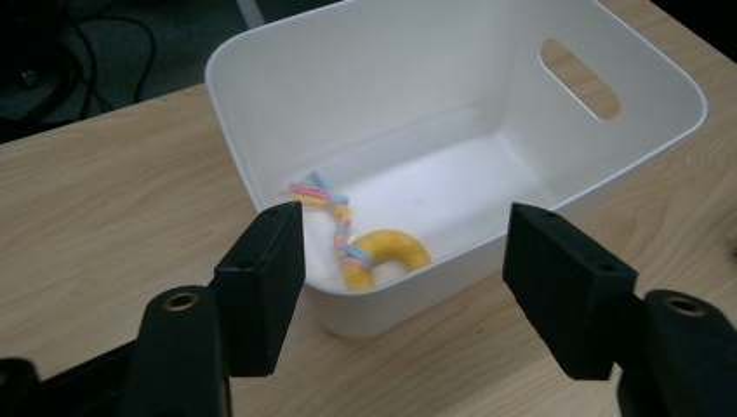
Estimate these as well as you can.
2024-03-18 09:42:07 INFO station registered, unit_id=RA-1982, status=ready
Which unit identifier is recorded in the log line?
RA-1982
What depth does the camera see the white bin at (261, 105) at? Answer in a sentence.
From where the picture was taken, the white bin at (261, 105) is about 26.9 cm away.
So how far is the white bin at (261, 105) from the spot at (245, 92)? Answer in a sentence.
The estimated distance from the spot at (245, 92) to the white bin at (261, 105) is 1.9 cm.
How far is the spot at (245, 92) from where the picture was taken? Tell me briefly.
The depth of the spot at (245, 92) is 25.1 cm.
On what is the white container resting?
The white container is resting on a wooden surface.
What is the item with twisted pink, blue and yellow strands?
It is a length of braided, multicoloured rope.
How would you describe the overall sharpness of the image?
Slightly soft and grainy.
Looking at this photo, is the spot at (451, 332) farther from the camera than the spot at (272, 230)?
yes
